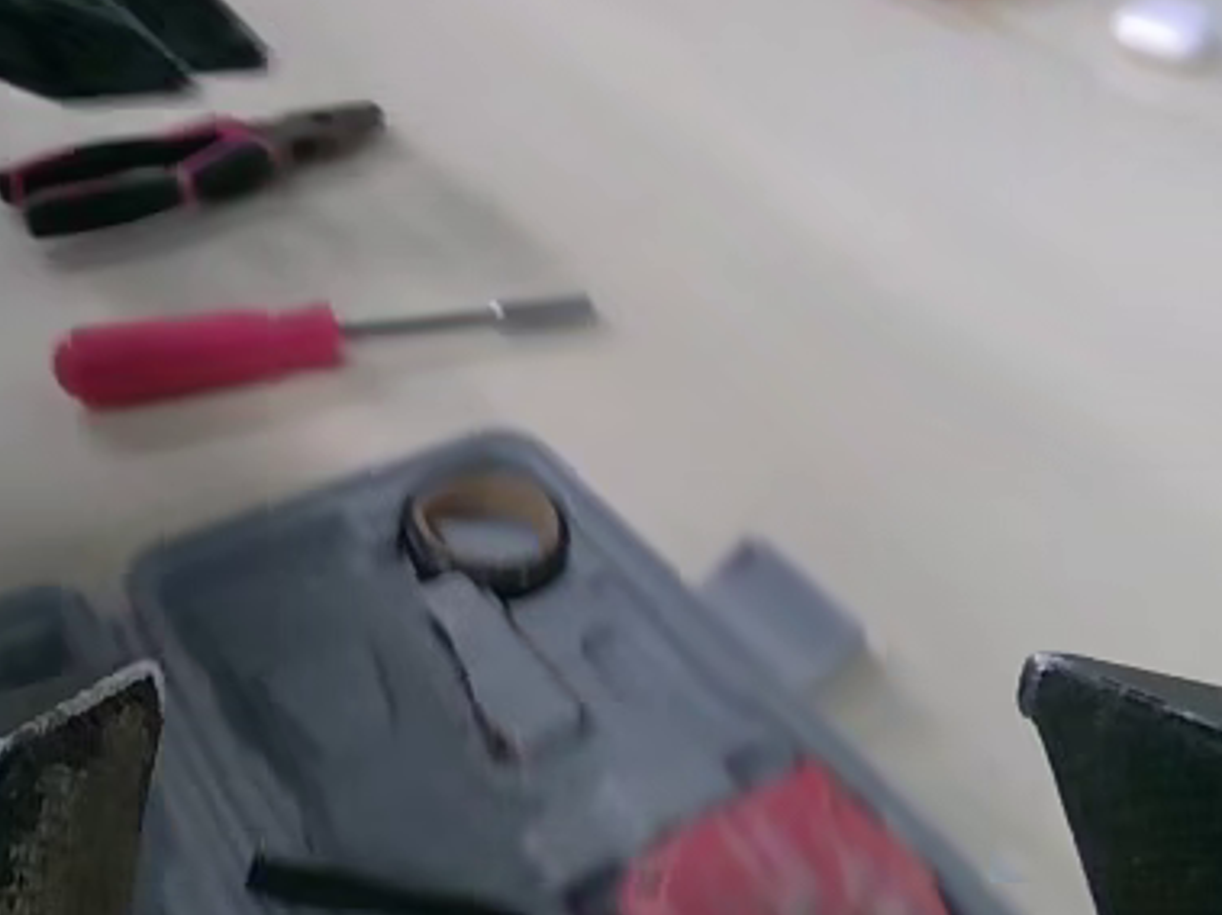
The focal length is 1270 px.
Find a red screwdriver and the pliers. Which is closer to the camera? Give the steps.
Red screwdriver: pixel (156, 359), depth ≈ 38.3 cm
Pliers: pixel (82, 188), depth ≈ 45.5 cm
Depths: 38.3 < 45.5
Closer to the camera: red screwdriver
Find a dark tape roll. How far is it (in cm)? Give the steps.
Location: (491, 494)
Endpoints: (401, 533), (569, 533)
Size in the image = 569 - 401 = 168 px
True size ≈ 4.3 cm
Depth = focal length * true size / size in the image = 1270 * 4.3 / 168 = 32.5 cm
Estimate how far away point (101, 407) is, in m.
0.39
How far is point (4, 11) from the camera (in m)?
0.30
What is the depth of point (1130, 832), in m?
0.09
